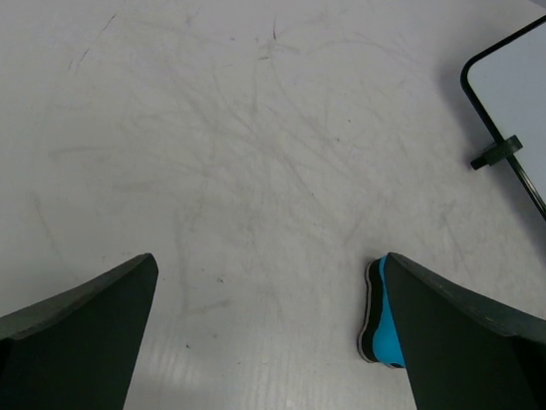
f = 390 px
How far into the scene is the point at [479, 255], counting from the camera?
12.5 inches
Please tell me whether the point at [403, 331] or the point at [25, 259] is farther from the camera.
the point at [25, 259]
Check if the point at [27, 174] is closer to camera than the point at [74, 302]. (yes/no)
no
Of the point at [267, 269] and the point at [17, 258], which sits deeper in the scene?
the point at [267, 269]
